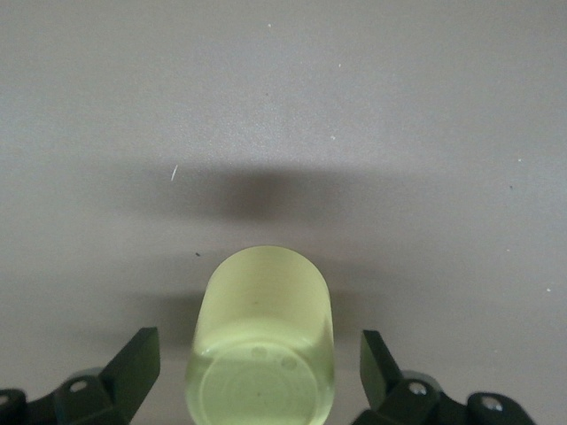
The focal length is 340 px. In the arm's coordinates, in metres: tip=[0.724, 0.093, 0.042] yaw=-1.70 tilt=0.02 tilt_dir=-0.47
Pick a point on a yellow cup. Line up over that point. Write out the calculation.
Yellow cup: at (260, 353)
Where the gripper would land: (263, 338)
Gap right in the image: about 0.001 m
Gap up in the image: about 0.014 m, after correcting for the viewing angle (in raw pixels, the point is below the landing spot)
Image right, in the arm's axes = (cos(yaw), sin(yaw)) = (cos(-1.70), sin(-1.70)) = (-0.129, -0.992)
Image up, in the arm's axes = (-sin(yaw), cos(yaw)) = (0.992, -0.129)
Move = gap right * image right + gap up * image up = 0.001 * (-0.129, -0.992) + 0.014 * (0.992, -0.129) = (0.014, -0.003) m
Target = tip + move = (0.724, 0.093) + (0.014, -0.003) = (0.738, 0.090) m
Distance to move = sqrt(0.014^2 + (-0.003)^2) = 0.014 m
Lined up already (within 0.02 m)? 0.014 < 0.02, so yes
